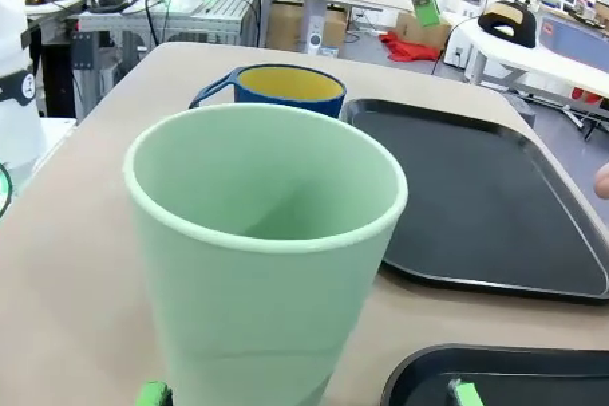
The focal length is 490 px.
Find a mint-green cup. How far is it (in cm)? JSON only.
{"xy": [269, 205], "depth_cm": 20.3}
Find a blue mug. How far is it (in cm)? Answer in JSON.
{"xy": [284, 78], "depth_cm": 35.3}
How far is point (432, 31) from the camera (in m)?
3.92
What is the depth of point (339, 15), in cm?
329.6
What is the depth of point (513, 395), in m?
0.28
